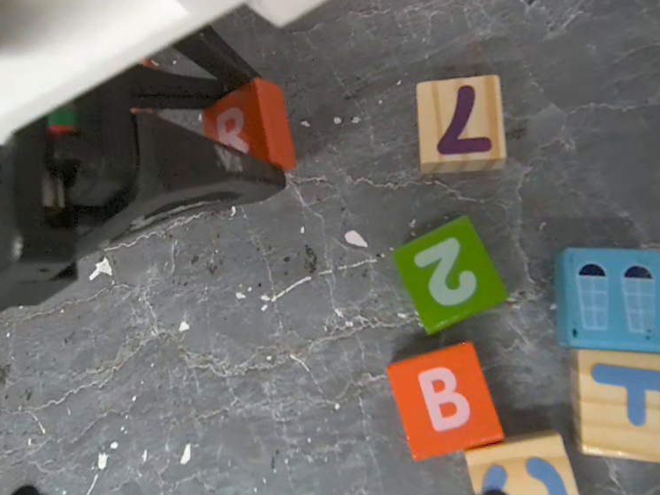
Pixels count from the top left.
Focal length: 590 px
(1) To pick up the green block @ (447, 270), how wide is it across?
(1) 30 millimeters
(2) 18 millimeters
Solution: (1)
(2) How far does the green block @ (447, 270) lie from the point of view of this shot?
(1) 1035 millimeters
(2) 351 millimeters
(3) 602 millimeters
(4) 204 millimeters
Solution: (4)
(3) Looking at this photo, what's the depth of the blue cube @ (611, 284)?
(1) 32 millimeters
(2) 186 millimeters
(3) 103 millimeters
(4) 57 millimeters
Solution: (2)
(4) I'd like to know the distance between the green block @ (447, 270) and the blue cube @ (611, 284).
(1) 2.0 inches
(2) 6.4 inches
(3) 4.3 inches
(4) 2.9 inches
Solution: (1)
